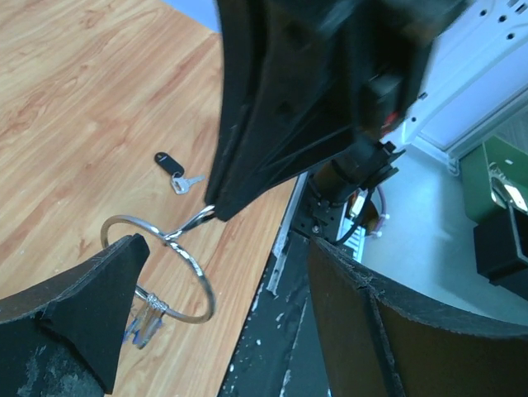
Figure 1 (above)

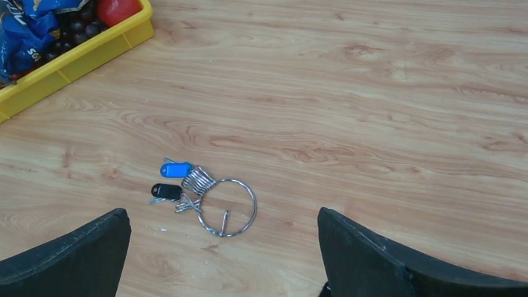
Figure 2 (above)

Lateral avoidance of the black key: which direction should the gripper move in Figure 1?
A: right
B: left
A
